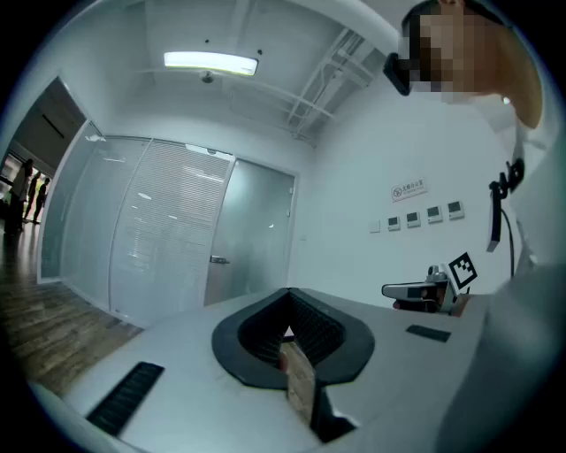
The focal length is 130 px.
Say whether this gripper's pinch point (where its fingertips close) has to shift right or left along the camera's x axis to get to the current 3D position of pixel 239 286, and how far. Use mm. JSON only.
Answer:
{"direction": "left", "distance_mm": 508}

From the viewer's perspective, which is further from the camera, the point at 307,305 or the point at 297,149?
the point at 297,149

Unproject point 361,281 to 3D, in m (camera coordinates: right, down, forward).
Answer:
(0.554, 0.409, 0.836)

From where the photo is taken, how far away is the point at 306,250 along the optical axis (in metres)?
1.596

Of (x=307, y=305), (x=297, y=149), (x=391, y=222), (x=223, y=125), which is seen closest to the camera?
(x=307, y=305)

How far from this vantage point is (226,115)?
157.0cm

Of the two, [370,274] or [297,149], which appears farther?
[297,149]

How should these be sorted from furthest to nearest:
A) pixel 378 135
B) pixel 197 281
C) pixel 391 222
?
pixel 197 281
pixel 378 135
pixel 391 222

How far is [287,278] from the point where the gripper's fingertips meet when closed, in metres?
1.552

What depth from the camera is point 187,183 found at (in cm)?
129.2

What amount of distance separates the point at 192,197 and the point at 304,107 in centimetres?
214.0

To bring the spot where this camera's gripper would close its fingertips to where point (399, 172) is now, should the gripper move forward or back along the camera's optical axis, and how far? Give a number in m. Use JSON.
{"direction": "forward", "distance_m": 0.607}

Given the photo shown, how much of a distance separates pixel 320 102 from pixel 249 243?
2.169 metres

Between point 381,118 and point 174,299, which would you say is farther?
point 174,299

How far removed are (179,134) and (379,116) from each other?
2.321m

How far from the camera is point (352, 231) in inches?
40.63

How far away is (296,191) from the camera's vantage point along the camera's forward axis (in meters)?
1.779

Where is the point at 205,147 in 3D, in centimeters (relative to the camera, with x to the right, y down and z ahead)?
(-98.3, -97.6, 140.3)

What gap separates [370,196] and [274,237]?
1.116m

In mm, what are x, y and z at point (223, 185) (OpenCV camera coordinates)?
(-705, -460, 1447)

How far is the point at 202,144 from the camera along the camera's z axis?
4.588 feet

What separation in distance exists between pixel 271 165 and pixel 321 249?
1.260m

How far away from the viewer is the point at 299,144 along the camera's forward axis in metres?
1.950

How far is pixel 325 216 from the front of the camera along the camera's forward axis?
1.409 metres

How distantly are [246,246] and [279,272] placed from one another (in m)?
0.519

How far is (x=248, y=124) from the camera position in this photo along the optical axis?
1.674 metres

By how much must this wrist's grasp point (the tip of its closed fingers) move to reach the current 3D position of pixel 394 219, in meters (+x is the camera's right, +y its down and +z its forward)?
(0.704, -0.085, 0.603)
